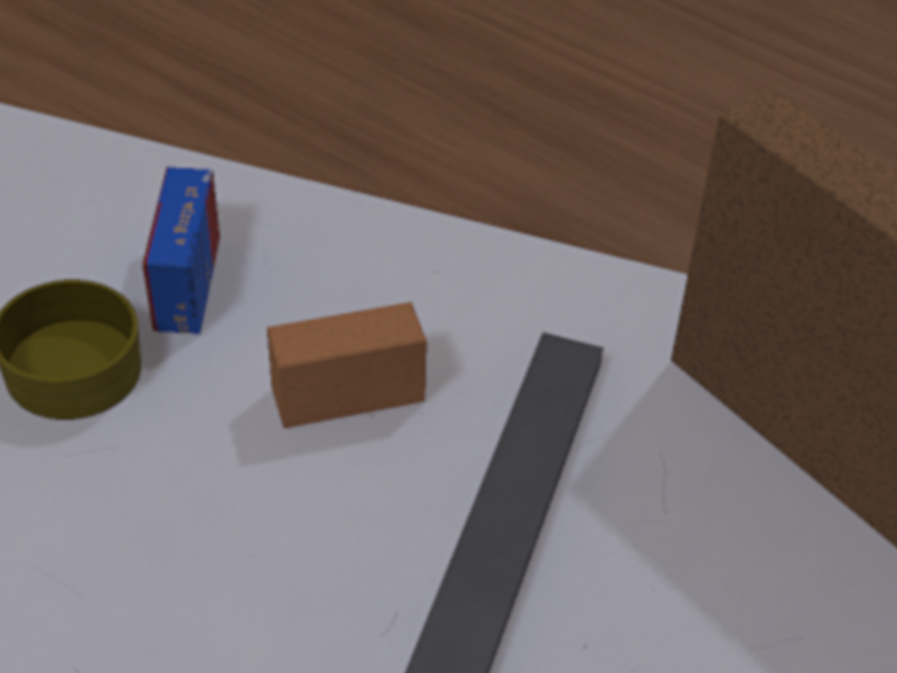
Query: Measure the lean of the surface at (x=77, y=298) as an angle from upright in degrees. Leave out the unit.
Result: 3
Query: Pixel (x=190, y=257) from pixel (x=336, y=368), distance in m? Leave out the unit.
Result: 0.073
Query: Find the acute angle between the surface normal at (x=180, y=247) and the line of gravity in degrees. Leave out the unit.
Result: 0
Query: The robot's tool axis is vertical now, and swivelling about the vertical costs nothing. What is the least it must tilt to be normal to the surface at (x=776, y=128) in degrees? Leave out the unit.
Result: 0
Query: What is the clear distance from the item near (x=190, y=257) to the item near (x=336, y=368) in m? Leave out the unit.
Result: 0.040
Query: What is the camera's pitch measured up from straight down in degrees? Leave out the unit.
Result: 45
